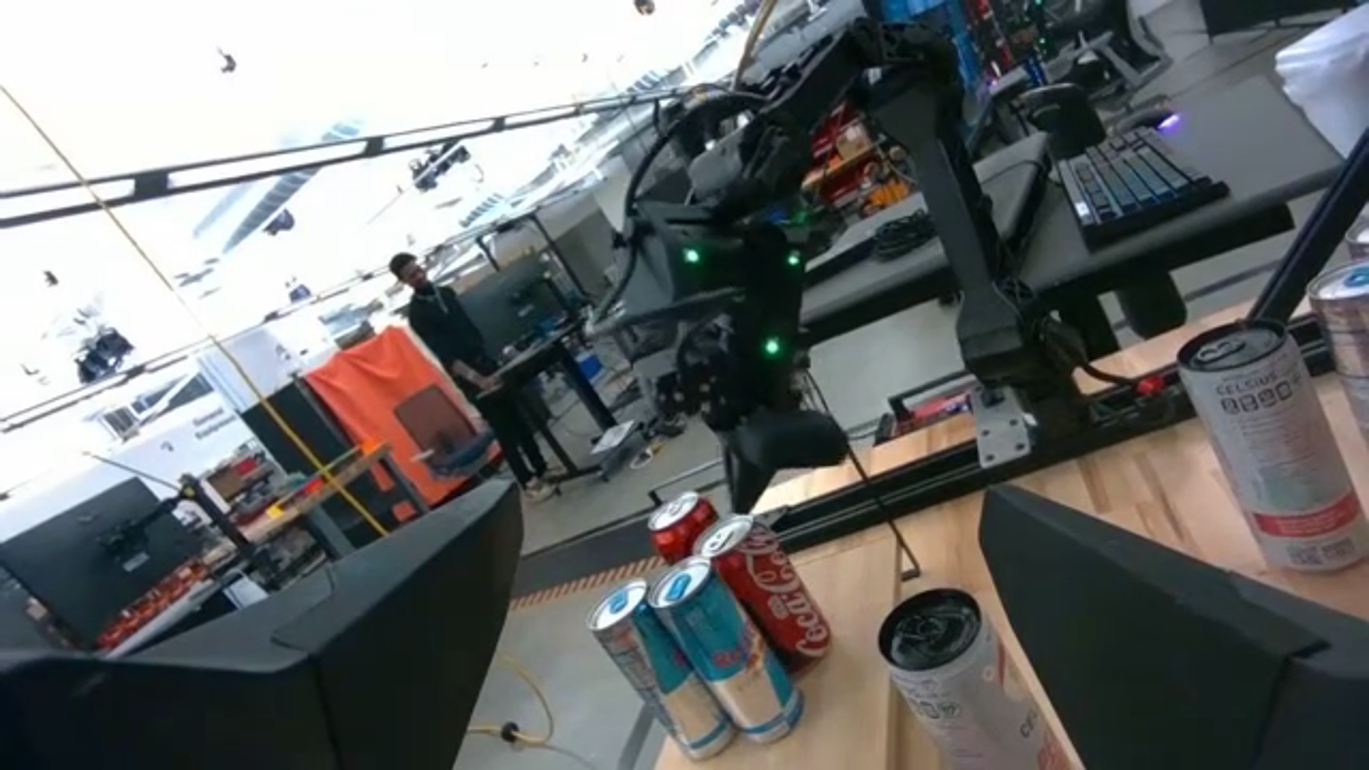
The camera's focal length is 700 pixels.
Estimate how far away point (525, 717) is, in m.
2.527
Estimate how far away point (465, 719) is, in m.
0.088
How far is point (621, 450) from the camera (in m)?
4.586
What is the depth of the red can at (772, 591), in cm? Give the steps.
Actual span ≈ 12.8 cm
Edges: (721, 523), (822, 656)
Apparent span = √((822 - 721)² + (656 - 523)²) = 167 px
Depth = focal length × actual span / apparent span = 700 × 12.8 / 167 = 53.7 cm
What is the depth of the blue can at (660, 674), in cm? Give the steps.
Actual span ≈ 4.4 cm
Edges: (636, 689), (686, 659)
Apparent span = √((686 - 636)² + (689 - 659)²) = 58 px
Depth = focal length × actual span / apparent span = 700 × 4.4 / 58 = 53.1 cm
